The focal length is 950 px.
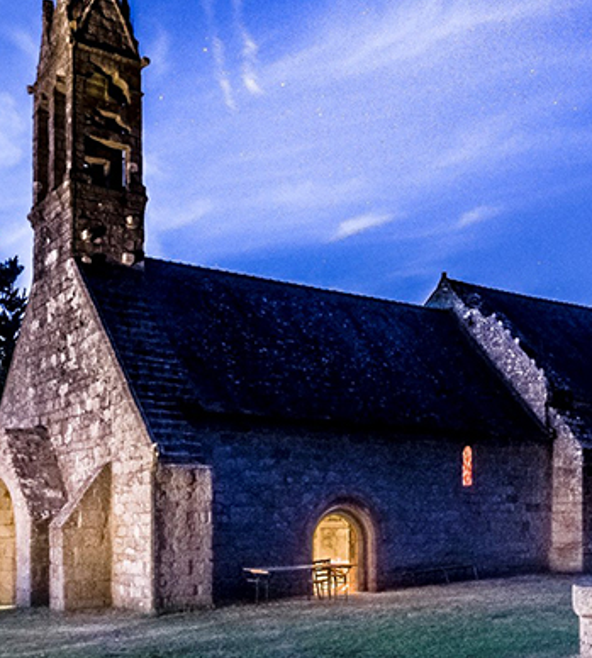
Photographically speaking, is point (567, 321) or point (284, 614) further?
point (567, 321)

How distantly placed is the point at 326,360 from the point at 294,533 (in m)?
4.75

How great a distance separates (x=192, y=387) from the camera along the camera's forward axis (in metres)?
20.9

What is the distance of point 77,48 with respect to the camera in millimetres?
23363

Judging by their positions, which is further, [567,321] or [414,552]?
[567,321]

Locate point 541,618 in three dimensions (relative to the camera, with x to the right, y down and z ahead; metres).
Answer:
(4.09, 4.79, 15.95)

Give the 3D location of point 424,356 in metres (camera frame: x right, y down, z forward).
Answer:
(3.73, 0.81, 27.49)

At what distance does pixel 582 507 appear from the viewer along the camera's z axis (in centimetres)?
2600

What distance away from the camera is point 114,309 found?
21.7 metres

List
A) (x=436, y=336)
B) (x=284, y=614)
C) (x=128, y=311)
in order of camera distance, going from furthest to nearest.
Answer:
(x=436, y=336) → (x=128, y=311) → (x=284, y=614)

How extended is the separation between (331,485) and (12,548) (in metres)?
7.61

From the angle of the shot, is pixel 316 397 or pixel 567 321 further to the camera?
pixel 567 321

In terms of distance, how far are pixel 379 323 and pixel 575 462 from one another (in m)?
6.77

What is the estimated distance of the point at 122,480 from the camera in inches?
788

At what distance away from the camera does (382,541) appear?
75.8ft

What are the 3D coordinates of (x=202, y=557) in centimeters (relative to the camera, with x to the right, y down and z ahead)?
(-178, 439, 1901)

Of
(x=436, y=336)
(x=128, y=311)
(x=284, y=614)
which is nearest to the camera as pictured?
(x=284, y=614)

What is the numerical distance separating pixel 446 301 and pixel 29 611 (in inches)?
651

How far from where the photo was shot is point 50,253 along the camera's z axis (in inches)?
938

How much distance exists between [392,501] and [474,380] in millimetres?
5799

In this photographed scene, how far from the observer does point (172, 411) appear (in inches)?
787

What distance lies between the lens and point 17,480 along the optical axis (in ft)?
71.8

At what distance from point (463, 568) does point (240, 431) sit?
7578 millimetres
